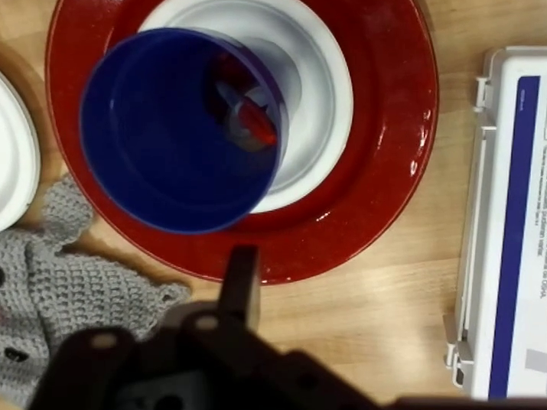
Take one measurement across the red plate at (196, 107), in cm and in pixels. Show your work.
True size ≈ 25.3 cm
Edges: (50, 107), (437, 107)
Apparent size = 437 - 50 = 387 px
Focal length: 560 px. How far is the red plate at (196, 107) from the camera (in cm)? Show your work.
Distance from the camera = focal length · true size / apparent size = 560 · 25.3 / 387 = 36.6 cm
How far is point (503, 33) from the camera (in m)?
0.348
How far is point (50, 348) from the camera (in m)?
0.438
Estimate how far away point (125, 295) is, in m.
0.426
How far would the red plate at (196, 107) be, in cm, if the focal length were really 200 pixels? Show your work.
Distance from the camera = focal length · true size / apparent size = 200 · 25.3 / 387 = 13.1 cm
